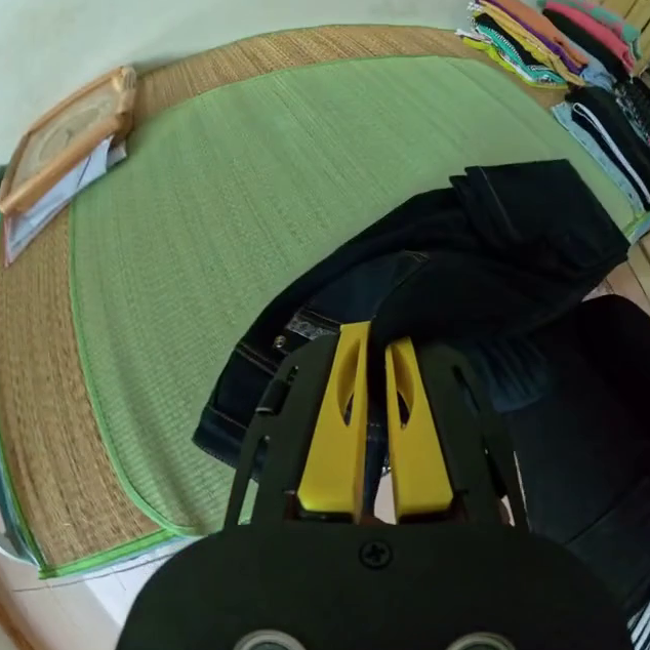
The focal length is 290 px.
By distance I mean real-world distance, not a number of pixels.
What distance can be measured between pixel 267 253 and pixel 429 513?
14.05 inches

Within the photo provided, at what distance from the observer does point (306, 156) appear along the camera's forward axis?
1.402 feet

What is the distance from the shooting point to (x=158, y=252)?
374mm

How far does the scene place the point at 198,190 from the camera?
40.8 cm

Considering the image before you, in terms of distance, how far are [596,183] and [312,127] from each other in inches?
27.56

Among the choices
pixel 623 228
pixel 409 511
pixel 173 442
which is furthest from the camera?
pixel 623 228

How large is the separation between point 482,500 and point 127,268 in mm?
468

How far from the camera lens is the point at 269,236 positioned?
37.9 cm

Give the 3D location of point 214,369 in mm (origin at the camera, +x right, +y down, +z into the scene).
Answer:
(-129, 50, 323)

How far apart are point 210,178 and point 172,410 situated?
0.342 m

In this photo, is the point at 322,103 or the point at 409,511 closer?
the point at 409,511

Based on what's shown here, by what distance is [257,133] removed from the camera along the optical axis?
0.447 metres

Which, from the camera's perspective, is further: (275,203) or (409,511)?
(275,203)

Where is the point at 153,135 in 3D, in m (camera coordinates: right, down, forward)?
(-0.356, -0.370, 0.455)

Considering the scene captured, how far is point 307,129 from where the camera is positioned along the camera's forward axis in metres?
0.450

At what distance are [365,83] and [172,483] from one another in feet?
2.590

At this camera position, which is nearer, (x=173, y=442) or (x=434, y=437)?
(x=434, y=437)

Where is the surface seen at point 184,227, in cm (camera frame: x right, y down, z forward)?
(-20.8, -14.1, 38.7)

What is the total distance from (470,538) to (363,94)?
2.274 ft

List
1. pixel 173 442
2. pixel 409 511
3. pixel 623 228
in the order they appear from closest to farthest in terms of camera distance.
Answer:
1. pixel 409 511
2. pixel 173 442
3. pixel 623 228

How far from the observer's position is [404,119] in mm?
468

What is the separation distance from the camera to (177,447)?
294 millimetres

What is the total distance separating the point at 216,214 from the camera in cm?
39.2
